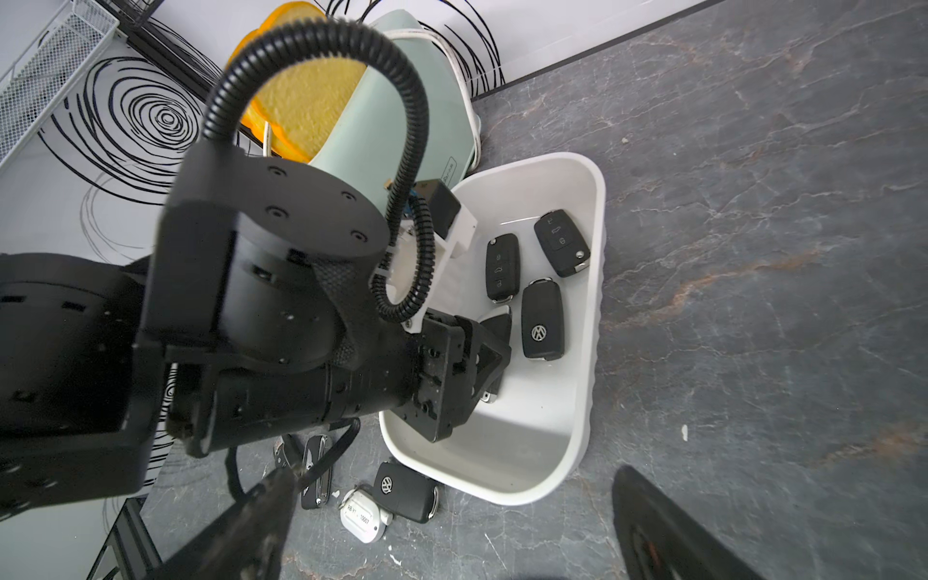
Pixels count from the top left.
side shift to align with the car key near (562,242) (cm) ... 9.4 right
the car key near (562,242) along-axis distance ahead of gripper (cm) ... 21.2
